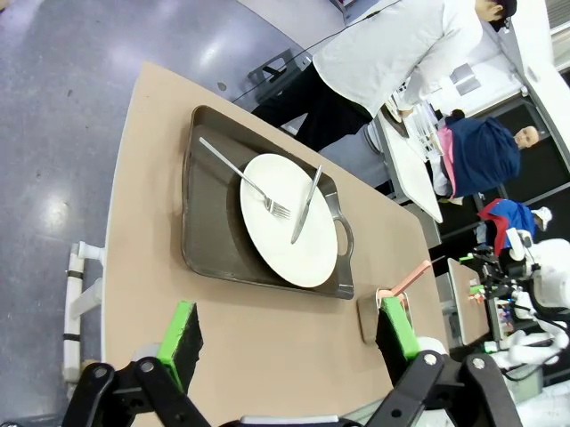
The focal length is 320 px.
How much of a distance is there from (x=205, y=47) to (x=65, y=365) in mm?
2049

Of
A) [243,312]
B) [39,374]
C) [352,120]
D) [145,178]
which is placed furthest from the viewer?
[352,120]

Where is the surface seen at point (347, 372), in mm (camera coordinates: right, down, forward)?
(122, 298, 570)

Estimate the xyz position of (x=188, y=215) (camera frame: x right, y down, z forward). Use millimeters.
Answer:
(-133, -4, 435)

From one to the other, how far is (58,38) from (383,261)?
5.695 feet

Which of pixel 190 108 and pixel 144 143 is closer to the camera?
pixel 144 143

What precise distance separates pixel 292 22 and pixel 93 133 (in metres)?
2.773

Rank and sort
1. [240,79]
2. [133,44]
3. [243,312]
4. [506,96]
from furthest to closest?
[506,96], [240,79], [133,44], [243,312]

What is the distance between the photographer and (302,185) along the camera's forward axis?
0.645 m

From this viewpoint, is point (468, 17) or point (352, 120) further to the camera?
point (352, 120)

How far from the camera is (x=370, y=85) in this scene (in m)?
1.094

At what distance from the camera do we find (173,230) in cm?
41.1

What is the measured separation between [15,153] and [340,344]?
1264 mm

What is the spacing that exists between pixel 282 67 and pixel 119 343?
8.413 ft

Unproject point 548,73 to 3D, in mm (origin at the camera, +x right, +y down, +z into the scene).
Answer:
(3449, -1900, 2894)

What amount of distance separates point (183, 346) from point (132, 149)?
0.364 metres

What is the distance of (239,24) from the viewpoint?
2.466m

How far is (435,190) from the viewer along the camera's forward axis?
85.96 inches

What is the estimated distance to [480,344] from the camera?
80.59 inches

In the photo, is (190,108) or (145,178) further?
(190,108)

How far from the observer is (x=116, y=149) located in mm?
1262

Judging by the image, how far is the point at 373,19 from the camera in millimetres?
979

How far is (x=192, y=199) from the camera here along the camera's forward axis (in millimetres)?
452
